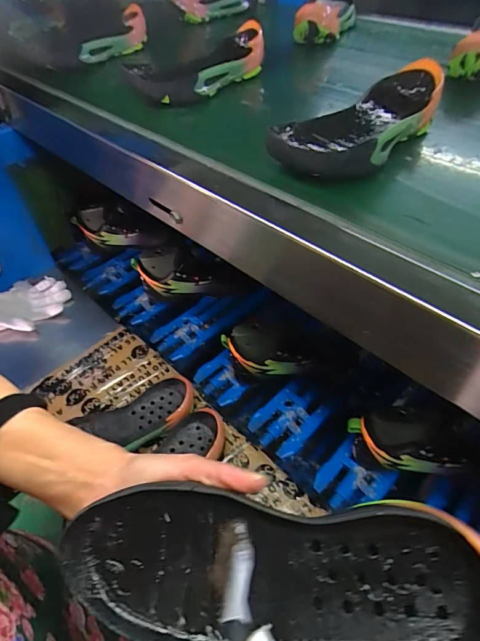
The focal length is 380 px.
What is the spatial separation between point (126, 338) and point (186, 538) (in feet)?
1.760

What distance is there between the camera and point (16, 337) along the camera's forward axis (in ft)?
2.551

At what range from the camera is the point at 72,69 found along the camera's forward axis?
0.657m

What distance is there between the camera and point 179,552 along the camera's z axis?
25.0 cm

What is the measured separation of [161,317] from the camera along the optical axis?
847 millimetres

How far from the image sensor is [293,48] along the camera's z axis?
68.5cm

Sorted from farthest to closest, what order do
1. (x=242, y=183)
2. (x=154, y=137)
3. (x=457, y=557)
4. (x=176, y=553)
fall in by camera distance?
(x=154, y=137) → (x=242, y=183) → (x=176, y=553) → (x=457, y=557)

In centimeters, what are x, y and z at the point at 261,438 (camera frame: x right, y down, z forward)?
(3.5, 19.6, 63.7)

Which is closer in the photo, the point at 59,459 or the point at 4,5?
the point at 59,459

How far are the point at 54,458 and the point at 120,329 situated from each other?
49.1cm

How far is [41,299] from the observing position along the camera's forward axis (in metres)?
0.821

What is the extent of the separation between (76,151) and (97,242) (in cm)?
40.6

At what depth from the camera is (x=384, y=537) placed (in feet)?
0.738

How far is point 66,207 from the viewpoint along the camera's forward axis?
89.8 centimetres

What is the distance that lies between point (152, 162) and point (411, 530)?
0.416 m

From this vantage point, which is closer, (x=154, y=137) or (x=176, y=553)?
(x=176, y=553)

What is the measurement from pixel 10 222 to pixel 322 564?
0.855 m

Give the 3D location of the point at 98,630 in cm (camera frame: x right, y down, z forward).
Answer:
(-17.3, 37.8, 46.6)

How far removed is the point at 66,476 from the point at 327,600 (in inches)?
7.60

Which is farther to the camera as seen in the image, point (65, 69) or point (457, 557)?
point (65, 69)

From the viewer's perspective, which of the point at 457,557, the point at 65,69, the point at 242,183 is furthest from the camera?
the point at 65,69

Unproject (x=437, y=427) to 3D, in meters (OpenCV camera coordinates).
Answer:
(0.268, 0.144, 0.517)

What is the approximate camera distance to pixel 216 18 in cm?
85.8
